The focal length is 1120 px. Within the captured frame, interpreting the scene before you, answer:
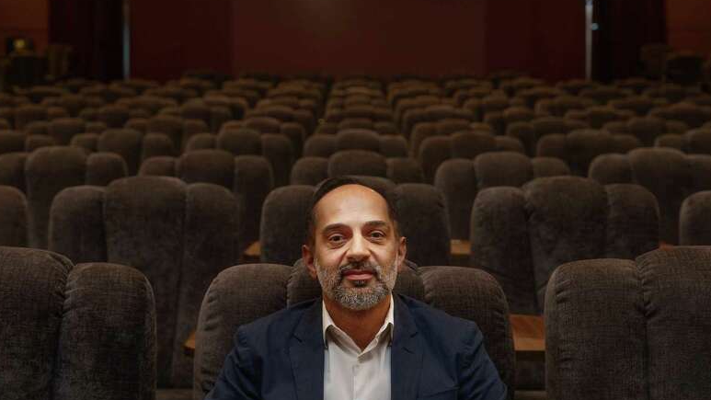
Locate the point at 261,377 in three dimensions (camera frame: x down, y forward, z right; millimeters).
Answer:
(334, 2113, -177)

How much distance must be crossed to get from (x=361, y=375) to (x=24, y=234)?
6.61 feet

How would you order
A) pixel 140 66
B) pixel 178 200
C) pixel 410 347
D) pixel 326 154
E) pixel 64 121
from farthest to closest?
pixel 140 66 > pixel 64 121 > pixel 326 154 > pixel 178 200 > pixel 410 347

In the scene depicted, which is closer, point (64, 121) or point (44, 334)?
point (44, 334)

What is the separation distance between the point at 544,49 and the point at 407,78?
327 cm

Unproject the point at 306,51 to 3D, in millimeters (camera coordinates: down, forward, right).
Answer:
(-2352, 17653, -770)

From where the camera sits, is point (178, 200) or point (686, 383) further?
point (178, 200)

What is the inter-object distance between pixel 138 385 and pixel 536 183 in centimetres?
220

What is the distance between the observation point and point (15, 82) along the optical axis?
16.2m

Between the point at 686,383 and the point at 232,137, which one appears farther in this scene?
the point at 232,137

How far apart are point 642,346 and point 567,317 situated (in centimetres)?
15

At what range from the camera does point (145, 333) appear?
2.20m

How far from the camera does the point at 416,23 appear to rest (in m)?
17.6

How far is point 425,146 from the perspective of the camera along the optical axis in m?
6.66

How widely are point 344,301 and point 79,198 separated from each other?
1922 mm

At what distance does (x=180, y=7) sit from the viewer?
1862 cm

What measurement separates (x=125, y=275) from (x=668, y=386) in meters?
1.08

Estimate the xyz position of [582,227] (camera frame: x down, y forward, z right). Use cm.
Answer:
(10, 398, 81)

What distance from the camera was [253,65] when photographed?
17609 millimetres

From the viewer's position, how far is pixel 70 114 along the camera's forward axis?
10598 mm

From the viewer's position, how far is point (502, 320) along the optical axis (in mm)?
2320

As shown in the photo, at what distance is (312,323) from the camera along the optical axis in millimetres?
2157

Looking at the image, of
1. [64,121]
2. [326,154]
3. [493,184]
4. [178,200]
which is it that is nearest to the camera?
[178,200]
